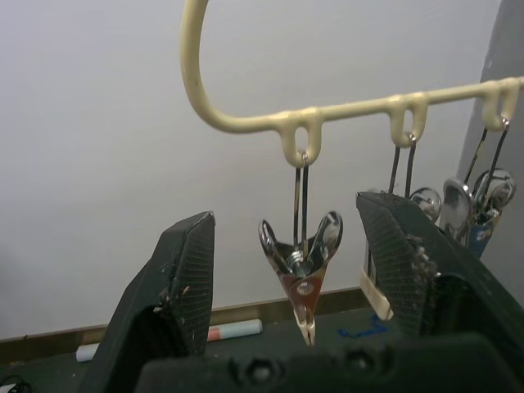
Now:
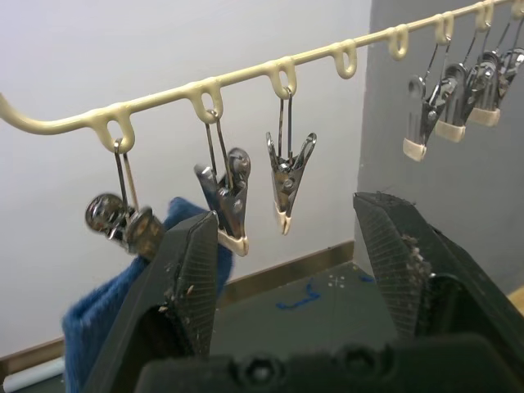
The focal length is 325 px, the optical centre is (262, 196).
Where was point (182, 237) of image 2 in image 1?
on the gripper
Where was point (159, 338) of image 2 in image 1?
on the gripper
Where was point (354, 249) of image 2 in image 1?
hidden
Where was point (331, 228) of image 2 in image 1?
hidden
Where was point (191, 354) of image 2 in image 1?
on the gripper
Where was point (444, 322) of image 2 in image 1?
on the gripper
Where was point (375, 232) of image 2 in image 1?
on the gripper
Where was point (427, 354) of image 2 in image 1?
on the gripper
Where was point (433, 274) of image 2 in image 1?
on the gripper
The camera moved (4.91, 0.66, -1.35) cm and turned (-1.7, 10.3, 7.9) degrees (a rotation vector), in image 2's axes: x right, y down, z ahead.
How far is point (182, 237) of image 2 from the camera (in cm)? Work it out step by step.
Same point in image 1: it moves with the camera, so can't triangulate
Estimated depth ≈ 8.2 cm
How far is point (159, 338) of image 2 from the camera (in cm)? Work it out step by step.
Same point in image 1: it moves with the camera, so can't triangulate
Estimated depth ≈ 6.6 cm
